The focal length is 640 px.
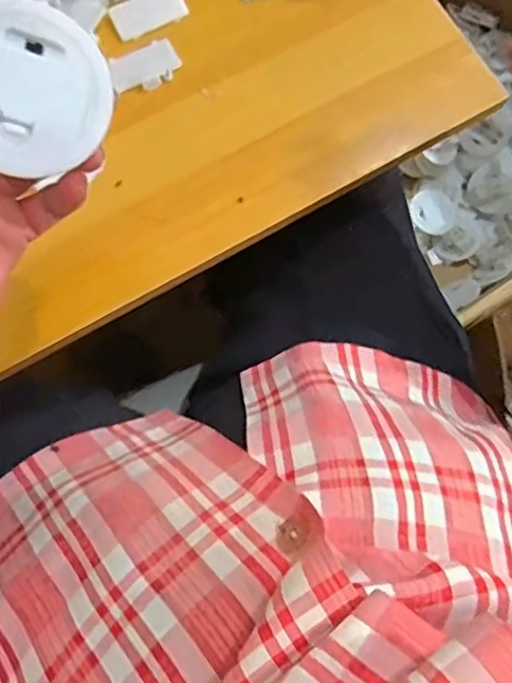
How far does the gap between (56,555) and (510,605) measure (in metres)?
0.185

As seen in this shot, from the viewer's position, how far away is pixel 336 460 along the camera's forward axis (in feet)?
0.907

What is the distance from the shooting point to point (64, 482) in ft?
1.028

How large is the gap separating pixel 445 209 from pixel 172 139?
60.6 cm

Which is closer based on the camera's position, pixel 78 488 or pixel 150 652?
pixel 150 652

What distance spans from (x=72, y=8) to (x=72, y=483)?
0.968 feet

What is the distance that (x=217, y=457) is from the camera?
0.297 m

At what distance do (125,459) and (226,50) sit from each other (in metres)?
0.268

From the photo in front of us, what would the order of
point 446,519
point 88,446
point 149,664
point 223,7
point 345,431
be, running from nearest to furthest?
point 149,664, point 446,519, point 345,431, point 88,446, point 223,7

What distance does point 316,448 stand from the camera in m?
0.285

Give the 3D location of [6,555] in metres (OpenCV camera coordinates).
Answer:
(-0.115, 0.099, 0.296)

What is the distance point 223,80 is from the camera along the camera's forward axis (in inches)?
16.07

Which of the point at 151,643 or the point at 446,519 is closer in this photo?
the point at 151,643

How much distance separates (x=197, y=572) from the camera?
0.250 metres

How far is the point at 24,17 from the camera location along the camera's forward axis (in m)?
0.248

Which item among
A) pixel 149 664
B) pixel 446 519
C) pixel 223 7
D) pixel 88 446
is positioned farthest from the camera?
pixel 223 7

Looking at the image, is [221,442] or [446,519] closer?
[446,519]

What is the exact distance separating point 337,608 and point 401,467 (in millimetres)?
79

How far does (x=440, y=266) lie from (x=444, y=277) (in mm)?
16

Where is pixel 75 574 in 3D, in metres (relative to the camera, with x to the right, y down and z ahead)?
(-0.076, 0.098, 0.270)

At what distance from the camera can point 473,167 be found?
3.007 feet

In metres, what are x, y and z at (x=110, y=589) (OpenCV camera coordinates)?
(-0.058, 0.099, 0.257)

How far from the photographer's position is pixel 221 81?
1.337 ft
